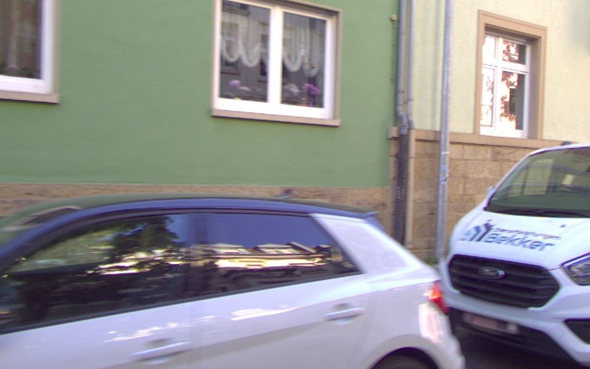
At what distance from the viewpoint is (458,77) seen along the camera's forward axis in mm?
9031

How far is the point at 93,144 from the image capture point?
620 centimetres

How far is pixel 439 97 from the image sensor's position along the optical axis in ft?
27.8

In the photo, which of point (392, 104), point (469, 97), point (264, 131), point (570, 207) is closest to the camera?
point (570, 207)

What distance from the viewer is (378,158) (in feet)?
27.0

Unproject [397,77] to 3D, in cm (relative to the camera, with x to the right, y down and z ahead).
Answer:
(158, -158, 822)

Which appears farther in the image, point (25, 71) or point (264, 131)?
point (264, 131)

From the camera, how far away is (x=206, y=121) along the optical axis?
22.4 feet

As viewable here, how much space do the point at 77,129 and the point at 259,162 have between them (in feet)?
7.59

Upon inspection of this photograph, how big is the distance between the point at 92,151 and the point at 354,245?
4343 millimetres

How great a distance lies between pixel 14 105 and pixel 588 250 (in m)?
5.58

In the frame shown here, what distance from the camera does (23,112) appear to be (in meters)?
5.77

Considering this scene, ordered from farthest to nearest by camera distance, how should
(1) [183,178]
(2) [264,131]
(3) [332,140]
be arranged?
(3) [332,140]
(2) [264,131]
(1) [183,178]

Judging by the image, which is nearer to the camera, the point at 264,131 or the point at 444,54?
the point at 264,131

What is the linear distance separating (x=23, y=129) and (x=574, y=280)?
17.8ft

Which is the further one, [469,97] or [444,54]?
[469,97]

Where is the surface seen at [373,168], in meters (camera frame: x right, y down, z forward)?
(1.21, -0.23, 8.20)

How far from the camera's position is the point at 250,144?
281 inches

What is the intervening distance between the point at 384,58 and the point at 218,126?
2.92m

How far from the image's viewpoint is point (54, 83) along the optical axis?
5.93 meters

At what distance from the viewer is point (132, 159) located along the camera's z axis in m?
6.41

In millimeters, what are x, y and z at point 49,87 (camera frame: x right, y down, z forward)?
(-2709, -1031, 5943)

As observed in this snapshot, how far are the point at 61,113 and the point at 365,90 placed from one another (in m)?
4.24
